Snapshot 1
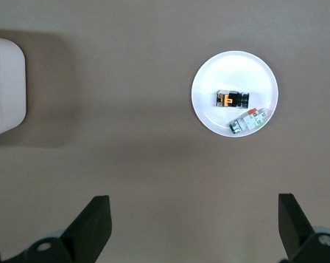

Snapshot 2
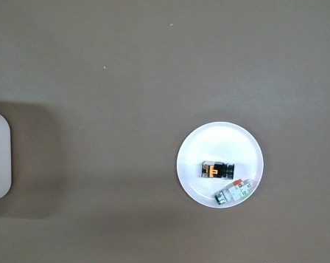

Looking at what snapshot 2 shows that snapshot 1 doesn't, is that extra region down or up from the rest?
Up.
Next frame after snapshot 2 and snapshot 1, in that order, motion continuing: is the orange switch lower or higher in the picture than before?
Higher.
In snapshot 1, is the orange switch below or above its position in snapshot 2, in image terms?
Above.
